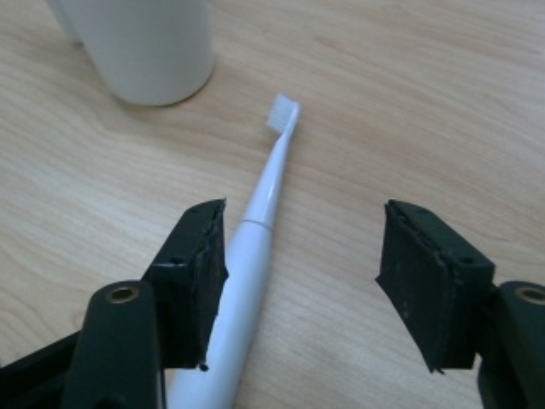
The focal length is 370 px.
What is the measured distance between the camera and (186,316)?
7.3cm

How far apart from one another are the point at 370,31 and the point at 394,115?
3.05 inches

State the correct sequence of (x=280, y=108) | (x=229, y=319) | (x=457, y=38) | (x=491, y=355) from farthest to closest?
(x=457, y=38)
(x=280, y=108)
(x=229, y=319)
(x=491, y=355)

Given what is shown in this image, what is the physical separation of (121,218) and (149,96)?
0.07 m

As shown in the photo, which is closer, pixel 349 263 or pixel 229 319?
pixel 229 319

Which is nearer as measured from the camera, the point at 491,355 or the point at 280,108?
the point at 491,355

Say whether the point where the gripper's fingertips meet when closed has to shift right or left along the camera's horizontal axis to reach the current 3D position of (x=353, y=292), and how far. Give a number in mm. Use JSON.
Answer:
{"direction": "right", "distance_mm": 29}

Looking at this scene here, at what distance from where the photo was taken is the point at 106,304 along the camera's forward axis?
0.07 metres

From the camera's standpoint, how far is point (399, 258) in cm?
9.1

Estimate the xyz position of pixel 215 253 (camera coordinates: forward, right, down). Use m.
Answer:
(0.089, -0.014, 0.012)

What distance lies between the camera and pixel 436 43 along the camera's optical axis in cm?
25.5

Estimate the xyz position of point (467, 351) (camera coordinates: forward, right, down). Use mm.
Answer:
(74, 39, 30)

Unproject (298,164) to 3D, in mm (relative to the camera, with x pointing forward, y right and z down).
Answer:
(206, 15, -22)

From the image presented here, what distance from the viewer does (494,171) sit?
20.5 centimetres

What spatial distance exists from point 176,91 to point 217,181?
63 mm

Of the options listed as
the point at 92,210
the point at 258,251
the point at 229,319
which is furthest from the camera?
the point at 92,210

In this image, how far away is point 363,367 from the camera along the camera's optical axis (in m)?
0.16

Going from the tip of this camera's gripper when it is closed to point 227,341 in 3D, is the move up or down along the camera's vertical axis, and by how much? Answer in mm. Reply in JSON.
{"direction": "down", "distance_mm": 46}

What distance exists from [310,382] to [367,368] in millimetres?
25

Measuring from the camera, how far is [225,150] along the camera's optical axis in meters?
0.21

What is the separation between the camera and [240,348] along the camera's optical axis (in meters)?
0.14

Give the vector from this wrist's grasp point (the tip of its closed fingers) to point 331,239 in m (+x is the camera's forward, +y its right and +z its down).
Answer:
(0.072, 0.020, 0.011)

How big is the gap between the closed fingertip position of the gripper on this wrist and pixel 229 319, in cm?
5.8

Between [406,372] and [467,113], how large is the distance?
157 mm

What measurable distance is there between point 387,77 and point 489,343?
0.671 ft

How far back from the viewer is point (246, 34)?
0.26 metres

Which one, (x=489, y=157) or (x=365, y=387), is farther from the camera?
(x=489, y=157)
